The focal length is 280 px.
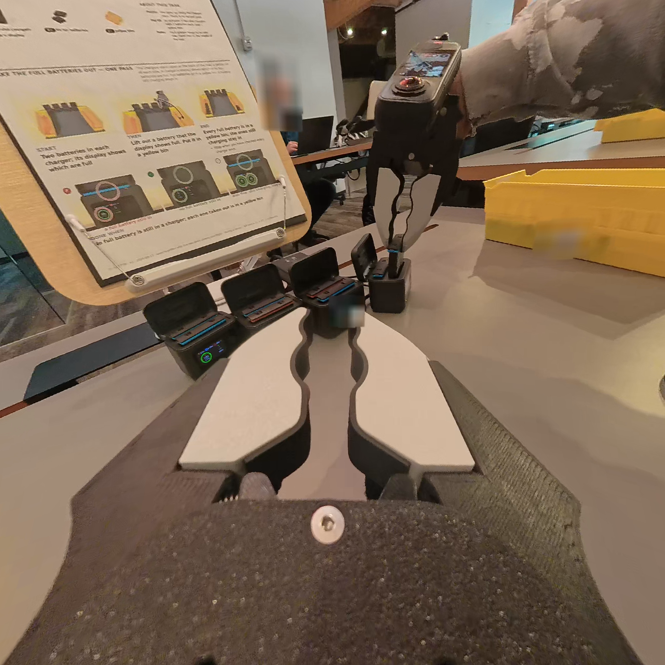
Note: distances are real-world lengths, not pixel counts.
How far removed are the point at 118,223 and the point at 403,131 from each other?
1.076 ft

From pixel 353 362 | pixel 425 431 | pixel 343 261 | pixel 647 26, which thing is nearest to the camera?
pixel 425 431

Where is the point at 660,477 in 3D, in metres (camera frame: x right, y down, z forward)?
(0.207, 0.091, 0.176)

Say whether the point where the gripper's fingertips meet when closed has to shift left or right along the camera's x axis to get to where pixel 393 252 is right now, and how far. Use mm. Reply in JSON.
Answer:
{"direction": "right", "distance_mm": 77}

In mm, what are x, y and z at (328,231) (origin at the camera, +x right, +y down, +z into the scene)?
(-48, -1215, 3345)

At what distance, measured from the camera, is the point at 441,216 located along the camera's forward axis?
0.715m

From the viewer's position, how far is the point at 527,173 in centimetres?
61.5

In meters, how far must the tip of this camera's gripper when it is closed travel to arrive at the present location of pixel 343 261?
0.445

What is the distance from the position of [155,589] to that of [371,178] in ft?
1.150

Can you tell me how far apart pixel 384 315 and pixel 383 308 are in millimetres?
11

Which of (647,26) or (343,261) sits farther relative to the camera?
(343,261)

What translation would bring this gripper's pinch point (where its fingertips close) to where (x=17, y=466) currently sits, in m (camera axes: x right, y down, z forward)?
(-0.297, 0.136, 0.120)

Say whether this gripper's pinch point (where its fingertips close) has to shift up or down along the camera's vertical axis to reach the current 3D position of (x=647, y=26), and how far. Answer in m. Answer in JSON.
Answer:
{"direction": "up", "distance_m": 0.213}

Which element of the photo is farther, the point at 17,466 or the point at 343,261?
the point at 343,261

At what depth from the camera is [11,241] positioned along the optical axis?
3700 millimetres

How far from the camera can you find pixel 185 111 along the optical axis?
36.3 cm

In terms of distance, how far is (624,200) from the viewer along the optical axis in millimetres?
343

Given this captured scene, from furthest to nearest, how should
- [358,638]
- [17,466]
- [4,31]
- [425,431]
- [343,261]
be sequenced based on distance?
1. [343,261]
2. [4,31]
3. [17,466]
4. [425,431]
5. [358,638]

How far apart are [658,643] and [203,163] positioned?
1.782ft

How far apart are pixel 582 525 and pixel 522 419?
0.245 feet

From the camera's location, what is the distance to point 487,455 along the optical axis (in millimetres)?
65

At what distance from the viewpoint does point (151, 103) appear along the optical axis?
34.6 cm

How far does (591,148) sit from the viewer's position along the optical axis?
2.092 feet

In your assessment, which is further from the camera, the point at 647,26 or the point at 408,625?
the point at 647,26

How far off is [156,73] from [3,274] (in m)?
5.738

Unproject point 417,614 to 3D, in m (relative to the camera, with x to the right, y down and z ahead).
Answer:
(0.012, 0.040, 0.040)

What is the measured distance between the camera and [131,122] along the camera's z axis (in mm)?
336
